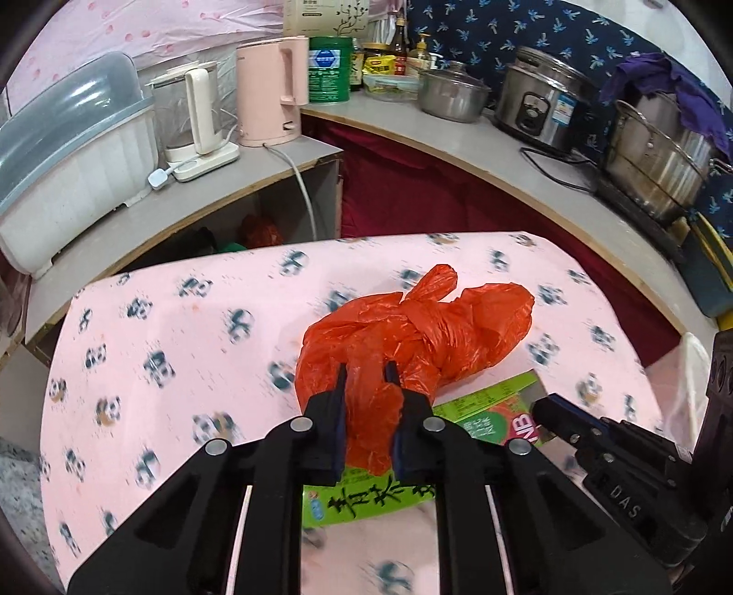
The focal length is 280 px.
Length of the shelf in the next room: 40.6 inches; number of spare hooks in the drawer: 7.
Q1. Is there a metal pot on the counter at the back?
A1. Yes, there is a metal pot on the counter.

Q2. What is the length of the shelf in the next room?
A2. The shelf in the next room is 40.6 inches long.

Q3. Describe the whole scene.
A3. A black gripper reaches over a table with a patterned pink cover, where a crumpled orange-red plastic bag lies on a green box. Behind the table, counters hold kitchen items such as a kettle, a rice cooker and metal pots. Patterned coverings hang on the walls behind the counters.

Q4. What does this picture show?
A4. It shows a black gripper at a plastic bag on a pink-covered table in a kitchen area.

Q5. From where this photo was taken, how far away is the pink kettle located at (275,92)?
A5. About 43.3 centimetres

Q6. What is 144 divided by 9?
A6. 144 divided by 9 is 16.

